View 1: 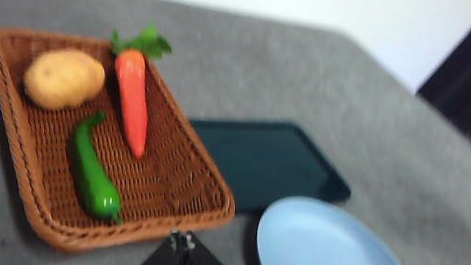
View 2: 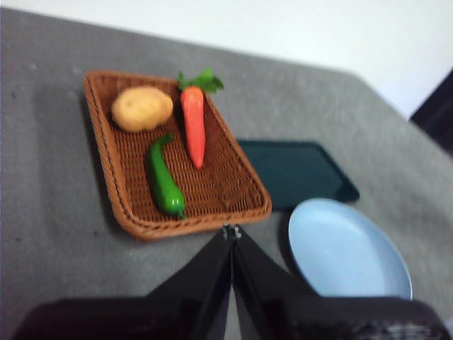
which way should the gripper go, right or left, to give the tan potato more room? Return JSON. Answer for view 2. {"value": "right"}
